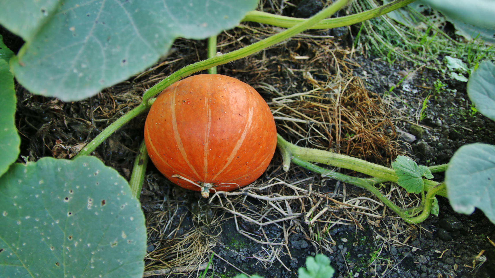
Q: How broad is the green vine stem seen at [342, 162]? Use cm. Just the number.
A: 1.9
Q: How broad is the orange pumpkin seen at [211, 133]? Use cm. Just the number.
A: 18.0
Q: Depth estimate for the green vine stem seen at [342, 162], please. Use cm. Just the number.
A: 60.5
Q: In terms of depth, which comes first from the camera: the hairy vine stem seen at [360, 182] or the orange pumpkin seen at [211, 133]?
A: orange pumpkin
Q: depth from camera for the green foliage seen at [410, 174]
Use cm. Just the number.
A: 52.7
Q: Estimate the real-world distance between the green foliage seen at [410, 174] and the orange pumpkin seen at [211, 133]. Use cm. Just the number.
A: 27.2
